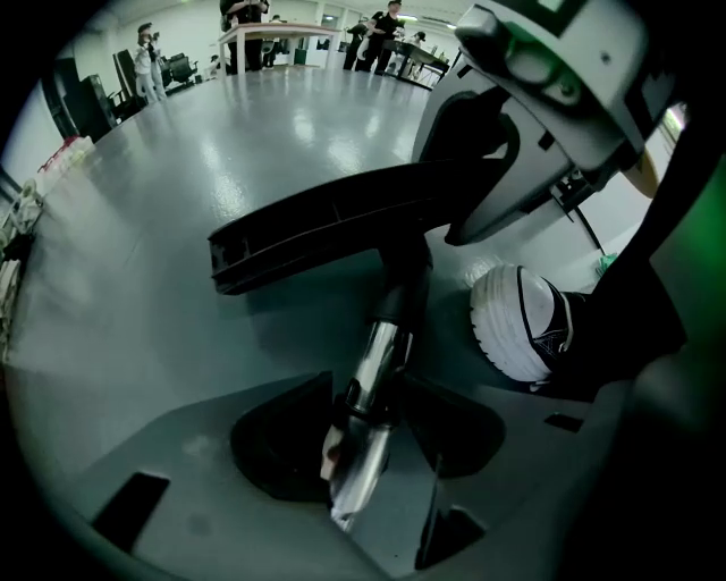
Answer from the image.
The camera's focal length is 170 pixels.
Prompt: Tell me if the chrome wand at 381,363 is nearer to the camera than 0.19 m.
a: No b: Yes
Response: b

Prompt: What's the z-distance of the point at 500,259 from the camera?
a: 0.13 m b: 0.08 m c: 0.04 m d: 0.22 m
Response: d

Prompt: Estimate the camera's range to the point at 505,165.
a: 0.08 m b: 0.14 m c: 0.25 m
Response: a

